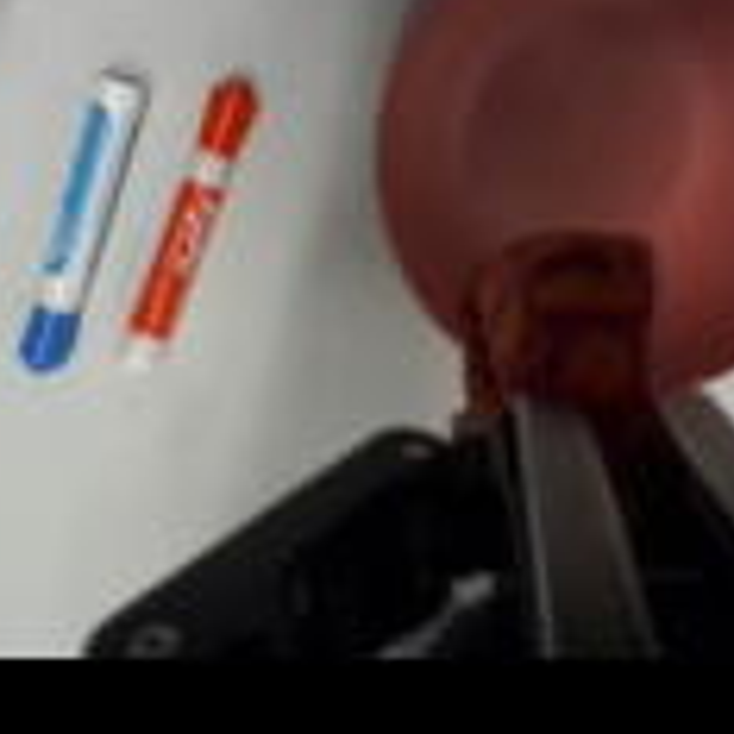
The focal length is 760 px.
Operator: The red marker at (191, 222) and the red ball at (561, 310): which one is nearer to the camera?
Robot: The red ball.
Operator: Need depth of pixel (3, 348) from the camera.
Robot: 330 mm.
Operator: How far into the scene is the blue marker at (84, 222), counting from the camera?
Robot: 297 mm.
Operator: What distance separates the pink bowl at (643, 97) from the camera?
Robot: 296 mm.
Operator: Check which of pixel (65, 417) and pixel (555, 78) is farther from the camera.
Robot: Pixel (65, 417).
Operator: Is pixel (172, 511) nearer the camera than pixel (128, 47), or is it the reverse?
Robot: Pixel (128, 47).
